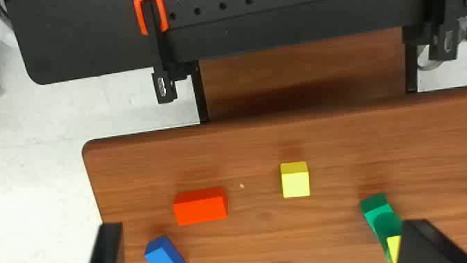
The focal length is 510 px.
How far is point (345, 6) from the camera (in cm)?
48.7
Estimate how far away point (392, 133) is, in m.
0.560
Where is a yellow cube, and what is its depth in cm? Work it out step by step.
Position in the image: (293, 170)
Opposite edges: (293, 162), (296, 196)
Span in the image = √((296 − 293)² + (196 − 162)²) = 34 px
Actual span ≈ 4.1 cm
Distance from the camera = focal length × actual span / span in the image = 510 × 4.1 / 34 = 61.5 cm
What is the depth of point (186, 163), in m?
0.618
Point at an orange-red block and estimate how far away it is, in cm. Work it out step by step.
Position in the image: (201, 205)
Opposite edges: (173, 210), (226, 202)
Span in the image = √((226 − 173)² + (210 − 202)²) = 54 px
Actual span ≈ 6.7 cm
Distance from the camera = focal length × actual span / span in the image = 510 × 6.7 / 54 = 63.3 cm
